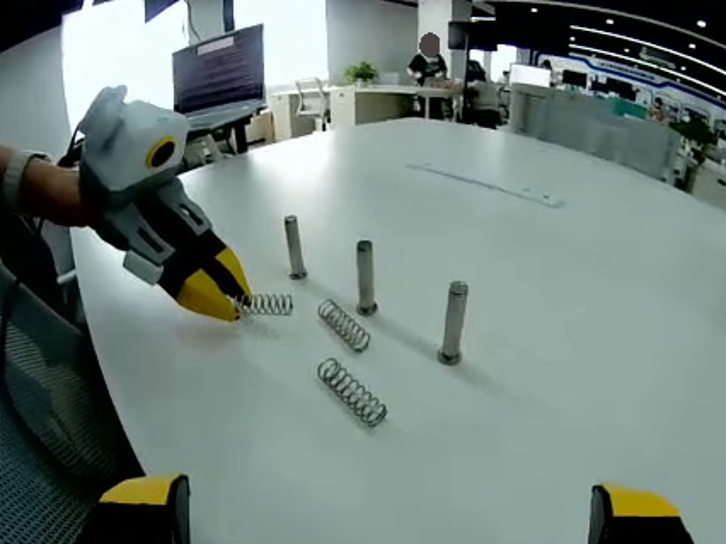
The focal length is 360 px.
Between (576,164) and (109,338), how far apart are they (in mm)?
962

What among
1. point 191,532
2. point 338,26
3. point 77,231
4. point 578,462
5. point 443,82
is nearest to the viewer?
point 191,532

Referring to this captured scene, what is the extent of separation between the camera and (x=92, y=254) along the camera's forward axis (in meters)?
0.433

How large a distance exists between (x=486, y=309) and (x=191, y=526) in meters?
0.262

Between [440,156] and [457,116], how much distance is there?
3.584m

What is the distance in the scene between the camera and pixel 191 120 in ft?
2.960

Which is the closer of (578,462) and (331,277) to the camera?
(578,462)

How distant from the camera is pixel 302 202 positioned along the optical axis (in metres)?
0.508

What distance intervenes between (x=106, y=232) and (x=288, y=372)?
0.171m

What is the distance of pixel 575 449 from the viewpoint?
16.6cm

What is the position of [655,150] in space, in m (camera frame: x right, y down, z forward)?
(0.841, -0.390, 0.762)

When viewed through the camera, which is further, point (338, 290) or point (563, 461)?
point (338, 290)

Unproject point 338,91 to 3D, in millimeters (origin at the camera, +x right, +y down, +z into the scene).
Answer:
(-288, -2012, 3654)

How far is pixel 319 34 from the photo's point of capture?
4178 mm

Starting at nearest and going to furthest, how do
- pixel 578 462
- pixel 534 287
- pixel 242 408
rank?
1. pixel 578 462
2. pixel 242 408
3. pixel 534 287

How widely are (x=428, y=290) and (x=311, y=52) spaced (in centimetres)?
501.7

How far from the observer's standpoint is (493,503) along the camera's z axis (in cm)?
14.6

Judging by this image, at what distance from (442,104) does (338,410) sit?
433.4cm

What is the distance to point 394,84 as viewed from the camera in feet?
13.605

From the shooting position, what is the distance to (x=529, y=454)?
0.169 meters

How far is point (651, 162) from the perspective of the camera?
30.59 inches

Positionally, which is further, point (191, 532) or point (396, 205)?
point (396, 205)

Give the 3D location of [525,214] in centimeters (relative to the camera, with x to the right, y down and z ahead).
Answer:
(22.2, -8.5, 46.0)
